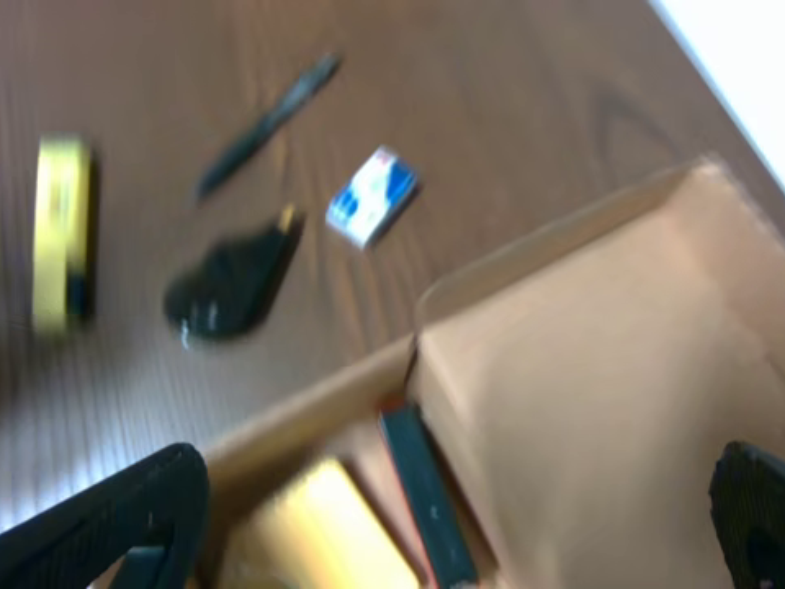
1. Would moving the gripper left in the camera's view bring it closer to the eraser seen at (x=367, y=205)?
yes
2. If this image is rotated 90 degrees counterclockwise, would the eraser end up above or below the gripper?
below
